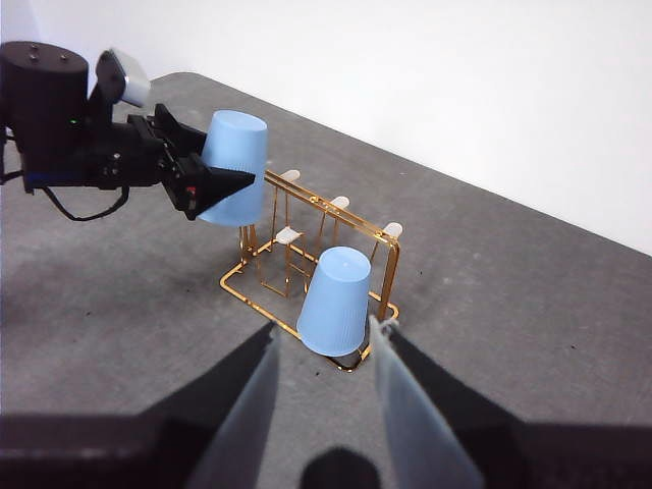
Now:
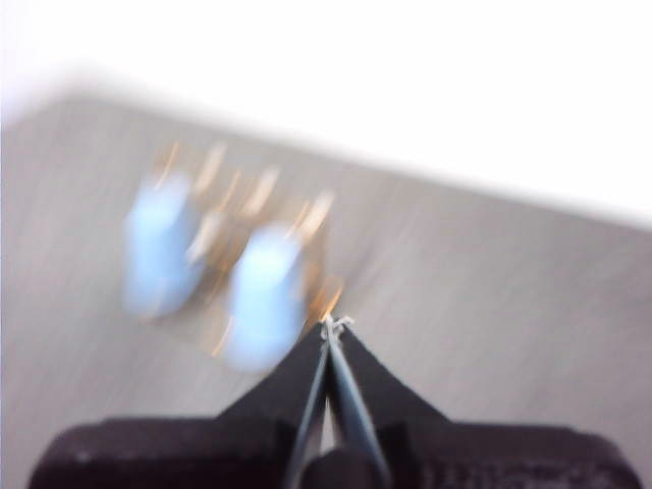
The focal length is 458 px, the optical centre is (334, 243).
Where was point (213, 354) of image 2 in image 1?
hidden
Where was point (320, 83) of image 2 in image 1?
[412, 96]
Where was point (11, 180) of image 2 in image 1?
hidden
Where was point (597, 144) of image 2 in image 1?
out of view
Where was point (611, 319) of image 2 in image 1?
out of view
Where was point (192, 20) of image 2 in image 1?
[299, 22]
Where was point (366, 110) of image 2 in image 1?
[453, 129]
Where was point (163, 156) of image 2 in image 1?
hidden
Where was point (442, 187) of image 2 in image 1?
[519, 218]
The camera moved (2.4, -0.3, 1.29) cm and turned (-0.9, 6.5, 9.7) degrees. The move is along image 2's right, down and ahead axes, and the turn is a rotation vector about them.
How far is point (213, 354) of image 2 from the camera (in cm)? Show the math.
In image 1: hidden, so can't triangulate
Estimated depth ~ 55.7 cm
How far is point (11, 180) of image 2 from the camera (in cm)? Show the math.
In image 1: hidden, so can't triangulate
Estimated depth ~ 77.5 cm
